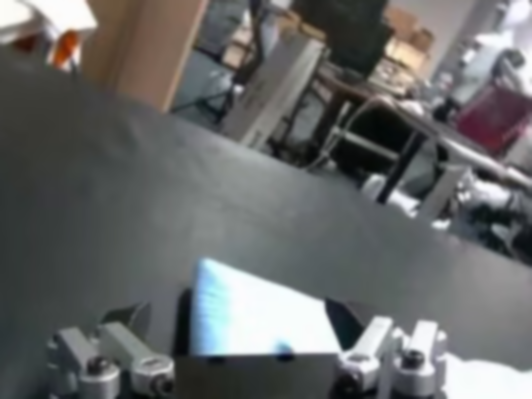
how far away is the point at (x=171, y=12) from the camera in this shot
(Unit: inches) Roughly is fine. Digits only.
58

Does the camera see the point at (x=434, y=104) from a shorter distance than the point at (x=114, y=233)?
no

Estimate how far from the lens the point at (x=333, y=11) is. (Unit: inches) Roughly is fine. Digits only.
84

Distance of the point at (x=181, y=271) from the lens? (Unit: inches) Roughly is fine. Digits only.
12

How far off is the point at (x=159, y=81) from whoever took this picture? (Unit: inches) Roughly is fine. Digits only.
58

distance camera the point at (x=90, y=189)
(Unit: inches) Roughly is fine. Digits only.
13

